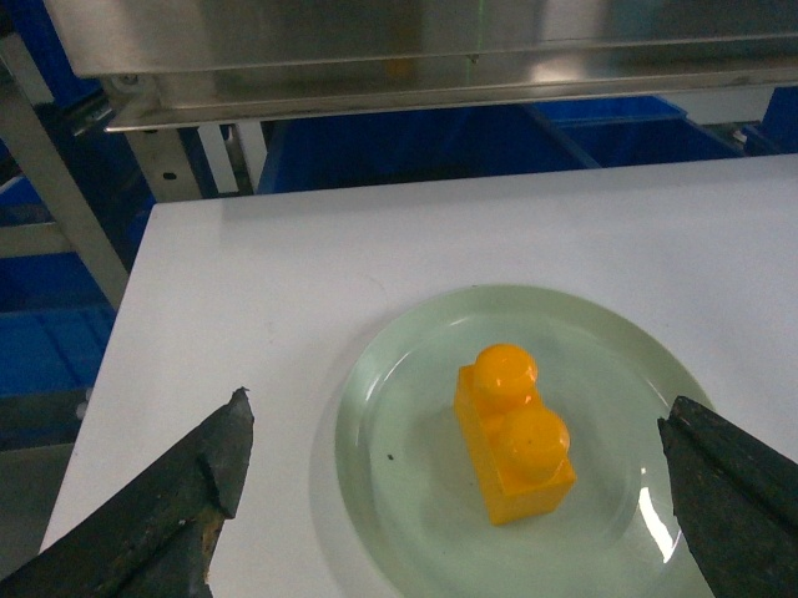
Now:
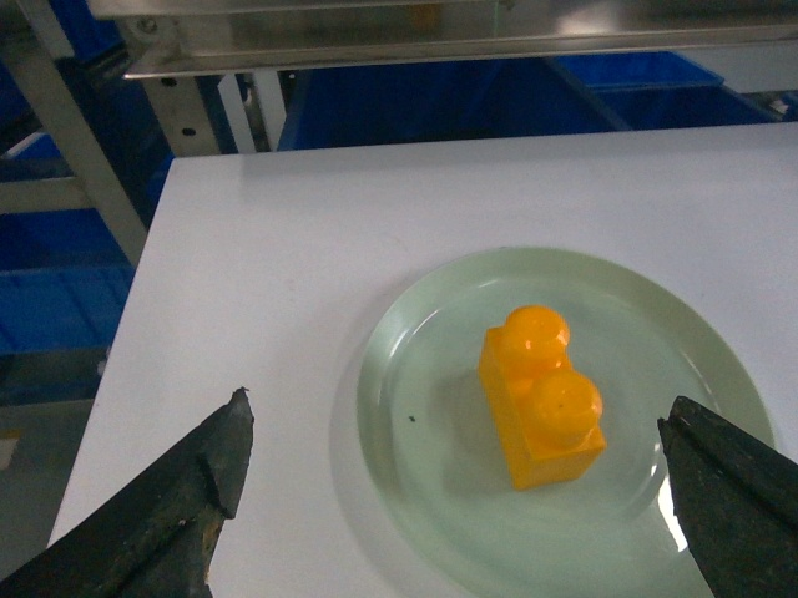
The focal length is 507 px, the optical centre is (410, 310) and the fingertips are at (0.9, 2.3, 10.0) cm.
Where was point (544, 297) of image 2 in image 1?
[513, 334]
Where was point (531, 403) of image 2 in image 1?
[503, 439]
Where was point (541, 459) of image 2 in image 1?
[514, 494]
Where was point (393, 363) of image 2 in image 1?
[371, 402]
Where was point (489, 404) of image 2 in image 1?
[464, 440]
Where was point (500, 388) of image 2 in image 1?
[474, 424]
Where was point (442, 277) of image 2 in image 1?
[416, 316]
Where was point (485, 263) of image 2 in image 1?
[457, 302]
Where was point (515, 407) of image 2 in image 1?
[488, 443]
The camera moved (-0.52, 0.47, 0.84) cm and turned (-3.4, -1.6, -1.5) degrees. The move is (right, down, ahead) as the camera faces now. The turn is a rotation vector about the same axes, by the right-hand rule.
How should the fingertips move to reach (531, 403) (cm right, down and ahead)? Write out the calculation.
Match in image 1: (503, 439)
Lens distortion: small
Corrected for the turn = (503, 439) rotated by (3.4, 1.6, 1.5) degrees = (513, 411)
Parallax in x = 513 - 531 = -18 px
Pixels from centre = 513 - 410 = 103 px
Depth = (focal length * move right - pixels from centre * move ahead) / parallax = (507 * (-0.52) - 103 * 0.84) / (-18) = (-263.64 - 86.52) / (-18) = -350.16 / (-18) = 19.5 cm
Right of the camera = (x - centre x) * depth / focal length = (531 - 410) * 19.5 / 507 = 4.7 cm
Down from the camera = (y - centre y) * depth / focal length = (403 - 310) * 19.5 / 507 = 3.6 cm
Offset = (right, down, depth) - fingertips = (4.7, 3.6, 19.5) - (0.9, 2.3, 10.0) = (3.8, 1.3, 9.5) cm
Is that point where the fingertips would close? no
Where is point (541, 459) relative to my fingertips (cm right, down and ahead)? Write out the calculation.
Match in image 1: (514, 494)
Lens distortion: small
Corrected for the turn = (514, 494) rotated by (3.4, 1.6, 1.5) degrees = (522, 464)
Parallax in x = 522 - 541 = -19 px
Pixels from centre = 522 - 410 = 112 px
Depth = (focal length * move right - pixels from centre * move ahead) / parallax = (507 * (-0.52) - 112 * 0.84) / (-19) = (-263.64 - 94.08) / (-19) = -357.72 / (-19) = 18.8 cm
Right of the camera = (x - centre x) * depth / focal length = (541 - 410) * 18.8 / 507 = 4.9 cm
Down from the camera = (y - centre y) * depth / focal length = (459 - 310) * 18.8 / 507 = 5.5 cm
Offset = (right, down, depth) - fingertips = (4.9, 5.5, 18.8) - (0.9, 2.3, 10.0) = (4.0, 3.2, 8.8) cm
Is that point where the fingertips would close? no
